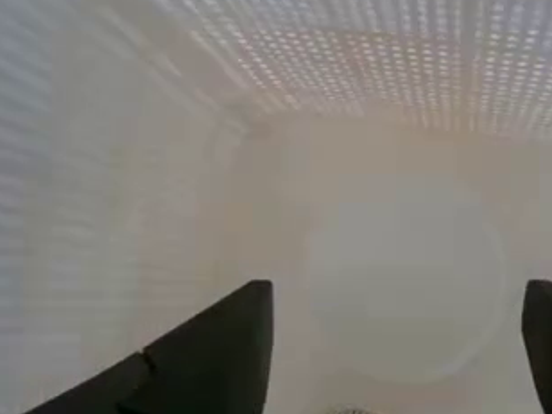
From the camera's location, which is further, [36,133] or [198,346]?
[36,133]

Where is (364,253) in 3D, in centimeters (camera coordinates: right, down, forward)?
(3.0, 1.6, 19.2)

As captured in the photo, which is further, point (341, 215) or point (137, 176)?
point (341, 215)

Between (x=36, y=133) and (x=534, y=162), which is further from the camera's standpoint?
(x=534, y=162)

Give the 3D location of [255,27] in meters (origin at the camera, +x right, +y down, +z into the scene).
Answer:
(-0.005, -0.045, 0.148)

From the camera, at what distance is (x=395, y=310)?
7.38 inches

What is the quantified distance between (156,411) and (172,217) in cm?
10.8

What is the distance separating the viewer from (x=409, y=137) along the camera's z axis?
191 millimetres

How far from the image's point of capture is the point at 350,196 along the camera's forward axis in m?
0.195

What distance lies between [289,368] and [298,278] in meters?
0.030

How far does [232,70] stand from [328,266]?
2.79 inches

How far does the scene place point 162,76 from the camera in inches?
5.75

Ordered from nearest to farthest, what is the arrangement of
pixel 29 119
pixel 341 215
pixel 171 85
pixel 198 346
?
pixel 198 346
pixel 29 119
pixel 171 85
pixel 341 215

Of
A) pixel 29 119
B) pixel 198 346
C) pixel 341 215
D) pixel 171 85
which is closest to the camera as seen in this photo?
pixel 198 346

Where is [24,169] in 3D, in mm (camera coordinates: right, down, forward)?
(-48, -7, 117)

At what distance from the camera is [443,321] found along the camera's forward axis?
183 millimetres

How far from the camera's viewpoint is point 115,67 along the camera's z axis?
0.132m

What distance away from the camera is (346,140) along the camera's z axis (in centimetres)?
19.5

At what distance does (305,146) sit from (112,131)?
0.076 m

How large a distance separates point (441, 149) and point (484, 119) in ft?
0.063

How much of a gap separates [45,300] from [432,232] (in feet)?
0.380

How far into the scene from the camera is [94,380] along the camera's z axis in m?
0.073

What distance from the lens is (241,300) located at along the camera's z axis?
0.101 metres
